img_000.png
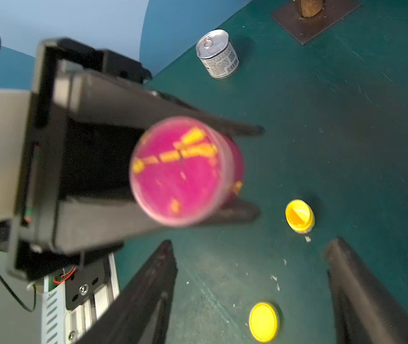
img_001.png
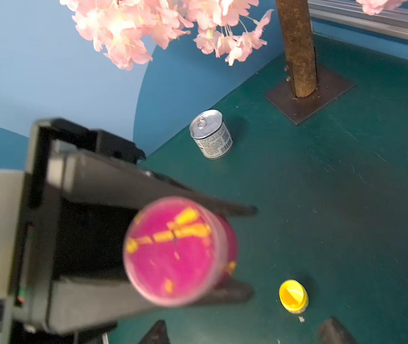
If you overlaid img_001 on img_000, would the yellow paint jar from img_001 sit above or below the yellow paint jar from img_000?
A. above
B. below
B. below
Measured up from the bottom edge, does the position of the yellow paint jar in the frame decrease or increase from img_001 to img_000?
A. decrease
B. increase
B. increase
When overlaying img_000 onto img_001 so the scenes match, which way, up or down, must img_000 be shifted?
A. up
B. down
B. down
